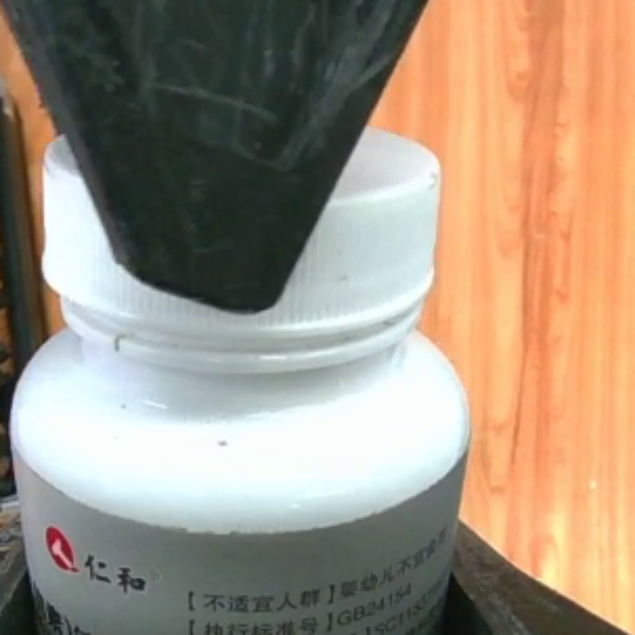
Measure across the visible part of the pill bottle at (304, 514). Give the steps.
Physical size ≈ 4.4 cm
Opposite edges: (24, 524), (458, 509)
Apparent size = √((458 − 24)² + (524 − 509)²) = 434 px
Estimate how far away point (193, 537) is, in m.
0.080
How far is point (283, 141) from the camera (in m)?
0.064
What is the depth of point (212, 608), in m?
0.083
